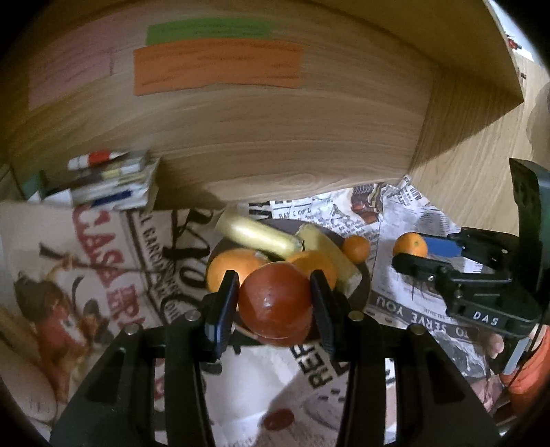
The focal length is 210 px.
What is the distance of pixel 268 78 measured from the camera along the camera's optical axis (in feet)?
0.727

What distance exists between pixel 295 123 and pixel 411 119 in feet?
0.866

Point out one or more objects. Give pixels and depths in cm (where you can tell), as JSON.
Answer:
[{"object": "dark plate", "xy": [361, 289], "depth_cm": 22.1}, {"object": "wooden wall", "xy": [275, 144], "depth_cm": 28.6}, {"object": "marker", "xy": [99, 158], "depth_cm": 18.0}, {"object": "red tomato", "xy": [275, 303], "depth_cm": 9.9}, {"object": "small dark fruit", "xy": [279, 420]}]

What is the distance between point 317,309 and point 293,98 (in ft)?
0.851

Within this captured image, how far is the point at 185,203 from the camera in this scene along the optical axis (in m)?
0.289

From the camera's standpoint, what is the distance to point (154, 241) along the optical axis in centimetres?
18.0

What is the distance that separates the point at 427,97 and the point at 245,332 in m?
0.521

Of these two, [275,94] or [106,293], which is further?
[275,94]

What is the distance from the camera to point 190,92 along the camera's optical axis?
0.200m

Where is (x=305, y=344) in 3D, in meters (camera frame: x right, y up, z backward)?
(0.031, -0.124, -0.187)

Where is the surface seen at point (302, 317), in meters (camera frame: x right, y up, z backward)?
(0.015, -0.051, -0.104)

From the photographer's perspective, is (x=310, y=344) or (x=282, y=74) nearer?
(x=310, y=344)

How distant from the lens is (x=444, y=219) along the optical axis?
0.339 metres

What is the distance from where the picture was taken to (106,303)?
0.518ft

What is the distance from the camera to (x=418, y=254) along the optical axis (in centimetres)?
14.9

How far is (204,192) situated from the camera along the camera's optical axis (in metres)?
0.291

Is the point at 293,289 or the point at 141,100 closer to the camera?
the point at 293,289

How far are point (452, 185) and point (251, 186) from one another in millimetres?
396
